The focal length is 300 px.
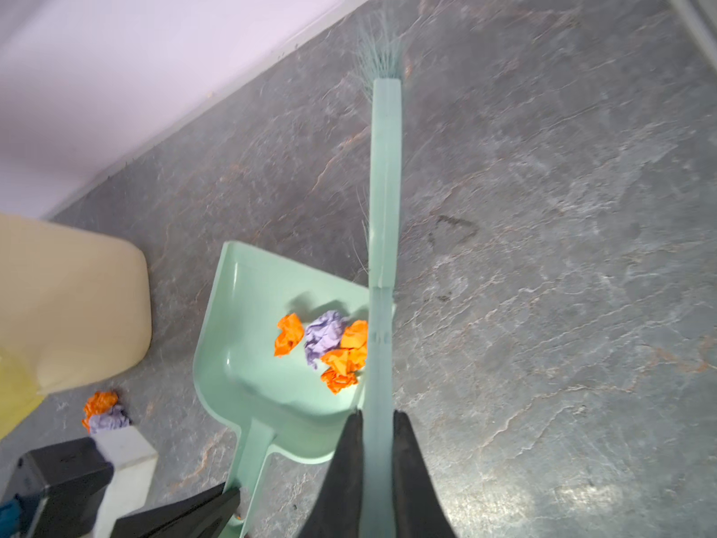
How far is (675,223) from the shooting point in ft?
0.74

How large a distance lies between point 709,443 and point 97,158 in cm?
81.2

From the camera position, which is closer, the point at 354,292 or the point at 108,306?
the point at 354,292

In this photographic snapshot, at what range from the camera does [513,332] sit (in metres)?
0.27

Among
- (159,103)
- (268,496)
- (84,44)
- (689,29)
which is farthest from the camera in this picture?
(159,103)

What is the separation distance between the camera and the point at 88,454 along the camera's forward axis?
0.506 ft

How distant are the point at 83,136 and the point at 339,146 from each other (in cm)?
42.4

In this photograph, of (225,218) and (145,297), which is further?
(145,297)

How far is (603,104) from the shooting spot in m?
0.25

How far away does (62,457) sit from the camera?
14.8cm

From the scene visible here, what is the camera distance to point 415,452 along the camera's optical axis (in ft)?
0.23

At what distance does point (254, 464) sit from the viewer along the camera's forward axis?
244 millimetres

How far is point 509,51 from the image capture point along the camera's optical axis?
0.951 feet

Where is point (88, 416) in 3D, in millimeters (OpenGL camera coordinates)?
(-383, -196, -460)

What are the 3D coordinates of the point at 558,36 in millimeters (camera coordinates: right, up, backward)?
(193, 209, -273)

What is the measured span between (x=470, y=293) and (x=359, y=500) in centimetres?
24.5

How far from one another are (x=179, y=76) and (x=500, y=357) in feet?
1.74

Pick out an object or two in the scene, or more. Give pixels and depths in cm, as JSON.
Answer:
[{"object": "table", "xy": [592, 279], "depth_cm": 24.5}, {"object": "cream bin", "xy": [56, 288], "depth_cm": 35.7}, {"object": "matching green brush", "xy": [384, 186], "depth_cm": 9.6}]
